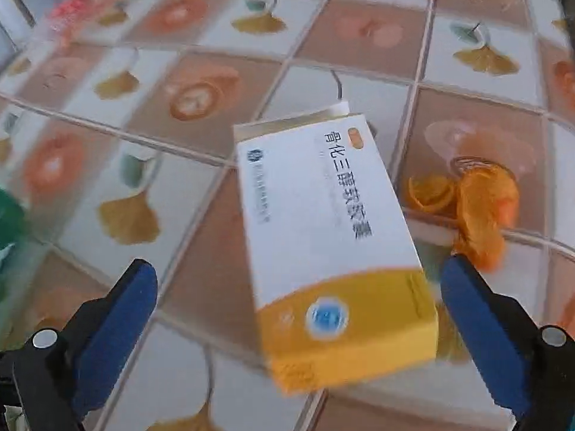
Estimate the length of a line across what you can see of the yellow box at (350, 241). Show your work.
Real size: about 7.0 cm
Endpoints: (250, 264), (408, 229)
Size in pixels = sqrt((408 - 250)^2 + (264 - 229)^2) = 162 px
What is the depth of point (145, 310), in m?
0.097
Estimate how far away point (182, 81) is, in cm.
28.1
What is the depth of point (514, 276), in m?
0.161
